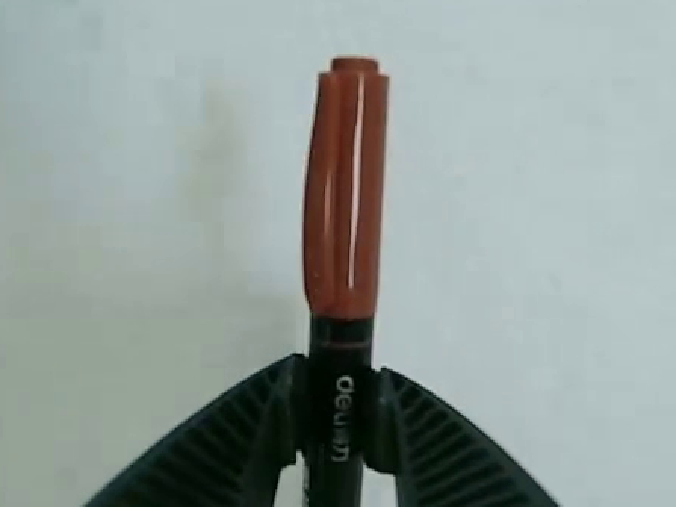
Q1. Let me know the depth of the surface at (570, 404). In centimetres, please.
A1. 19 cm

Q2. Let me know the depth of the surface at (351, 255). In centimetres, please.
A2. 13 cm

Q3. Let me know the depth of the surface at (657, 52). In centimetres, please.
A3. 19 cm

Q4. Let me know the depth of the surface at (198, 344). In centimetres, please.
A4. 21 cm

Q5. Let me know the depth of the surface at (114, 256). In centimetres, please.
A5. 21 cm

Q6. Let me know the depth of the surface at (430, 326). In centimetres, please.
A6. 20 cm

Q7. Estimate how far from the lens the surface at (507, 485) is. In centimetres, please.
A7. 10 cm

